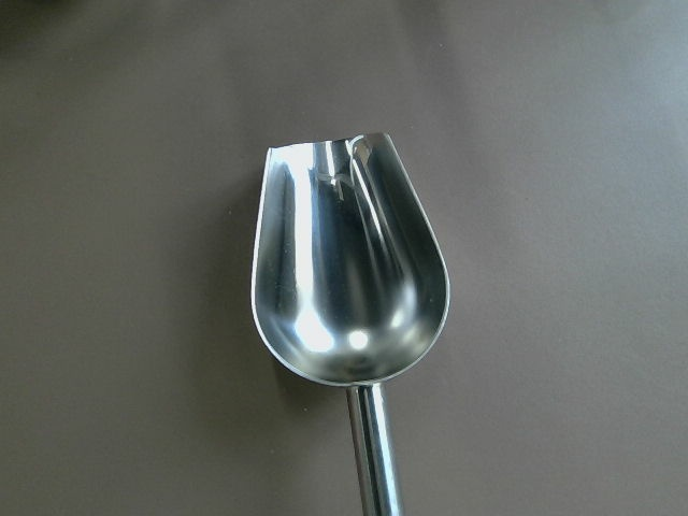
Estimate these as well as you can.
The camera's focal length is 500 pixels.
What's the distance to the spot at pixel (x=328, y=304) from the camera position (millimetres)?

roughly 256 mm

What's the depth of the spot at pixel (x=110, y=303) in this frame (millimetres)?

roughly 285 mm

What's the z-distance of the spot at pixel (x=162, y=378) from the camera (millimetres)?

roughly 277 mm

Are the camera and the spot at pixel (x=542, y=83) more than 500 mm apart?

no

Camera-to-spot at pixel (x=346, y=70) range (millimetres)?

roughly 309 mm

